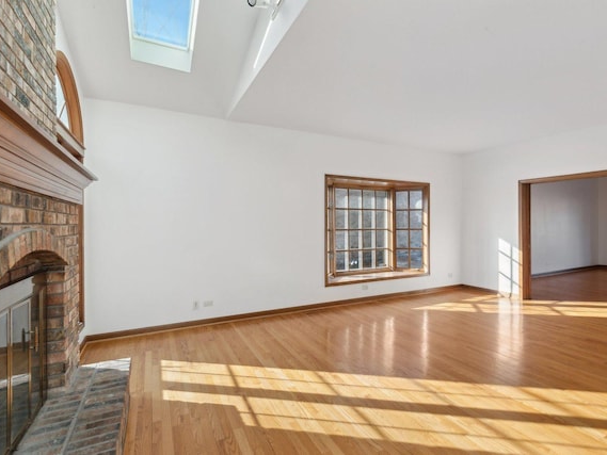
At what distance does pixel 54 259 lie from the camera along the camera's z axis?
1.90 meters

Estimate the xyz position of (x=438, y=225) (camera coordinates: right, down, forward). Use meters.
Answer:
(2.54, -0.04, 5.65)

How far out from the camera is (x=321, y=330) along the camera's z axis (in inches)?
143

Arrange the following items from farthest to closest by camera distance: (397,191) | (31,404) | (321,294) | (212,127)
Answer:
(397,191) > (321,294) > (212,127) > (31,404)

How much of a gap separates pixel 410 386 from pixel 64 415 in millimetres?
2215

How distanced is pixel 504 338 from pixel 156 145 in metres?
4.46

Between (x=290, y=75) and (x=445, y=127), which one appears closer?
(x=290, y=75)

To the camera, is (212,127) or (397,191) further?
(397,191)

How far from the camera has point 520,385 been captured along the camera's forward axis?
2.30 meters

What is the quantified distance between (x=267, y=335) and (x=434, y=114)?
3.30 m

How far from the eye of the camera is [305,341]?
3324 millimetres

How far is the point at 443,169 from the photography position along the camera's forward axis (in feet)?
18.8

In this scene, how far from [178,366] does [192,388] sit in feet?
1.53

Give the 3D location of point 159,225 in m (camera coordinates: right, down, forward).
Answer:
(-1.67, -0.03, 3.66)

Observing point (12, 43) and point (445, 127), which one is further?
point (445, 127)

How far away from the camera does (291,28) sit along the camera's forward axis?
213 centimetres

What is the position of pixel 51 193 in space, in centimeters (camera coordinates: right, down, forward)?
(-133, -18, 169)

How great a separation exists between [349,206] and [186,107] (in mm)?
2834

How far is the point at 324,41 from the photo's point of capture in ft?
7.38

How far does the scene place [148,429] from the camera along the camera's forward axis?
194 cm

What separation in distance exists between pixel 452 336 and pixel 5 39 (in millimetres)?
4059

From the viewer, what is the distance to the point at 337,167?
4738 millimetres

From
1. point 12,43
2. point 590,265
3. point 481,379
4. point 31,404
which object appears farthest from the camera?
point 590,265
